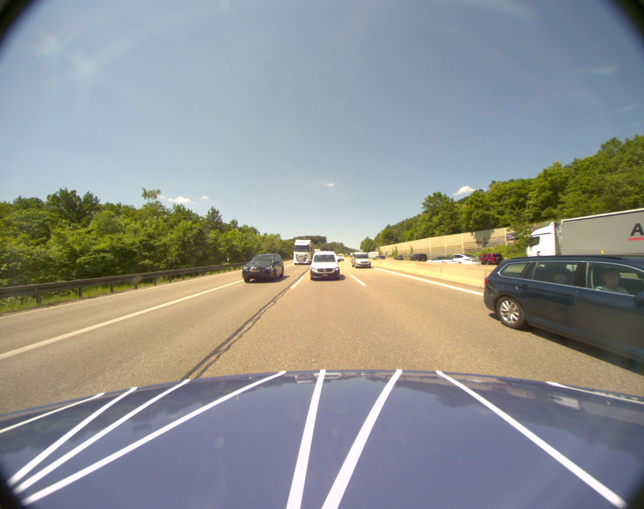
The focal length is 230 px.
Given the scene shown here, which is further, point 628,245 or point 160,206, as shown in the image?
point 160,206

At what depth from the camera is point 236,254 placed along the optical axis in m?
45.5

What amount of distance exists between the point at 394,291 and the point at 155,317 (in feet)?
28.1

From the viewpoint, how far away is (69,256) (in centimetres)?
1439

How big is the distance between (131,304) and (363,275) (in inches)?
540

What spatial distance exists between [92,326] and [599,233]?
82.6ft

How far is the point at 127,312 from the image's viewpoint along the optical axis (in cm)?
716

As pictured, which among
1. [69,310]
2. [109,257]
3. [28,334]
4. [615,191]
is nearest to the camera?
[28,334]

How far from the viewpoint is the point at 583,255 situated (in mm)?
15797

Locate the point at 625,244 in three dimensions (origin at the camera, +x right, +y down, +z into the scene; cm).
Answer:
(1745, -72, 1304)

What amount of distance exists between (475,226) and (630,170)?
20.9 meters

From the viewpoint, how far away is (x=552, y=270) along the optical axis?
3.78 metres

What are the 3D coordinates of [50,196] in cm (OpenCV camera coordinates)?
(-4538, -1008, 3768)

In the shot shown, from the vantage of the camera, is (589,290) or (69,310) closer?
(589,290)

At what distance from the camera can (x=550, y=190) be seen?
39.1 metres

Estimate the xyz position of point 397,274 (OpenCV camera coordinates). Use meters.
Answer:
(5.80, 1.36, 17.59)

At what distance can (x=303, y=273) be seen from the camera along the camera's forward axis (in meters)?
20.0

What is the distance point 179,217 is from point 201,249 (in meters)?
36.0

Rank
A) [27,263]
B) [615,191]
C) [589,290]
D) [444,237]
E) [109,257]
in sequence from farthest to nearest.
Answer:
[444,237], [615,191], [109,257], [27,263], [589,290]

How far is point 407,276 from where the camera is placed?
15873 mm

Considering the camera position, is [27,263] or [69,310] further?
[27,263]

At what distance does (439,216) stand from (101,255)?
61.5 meters

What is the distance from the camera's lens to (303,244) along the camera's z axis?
116ft
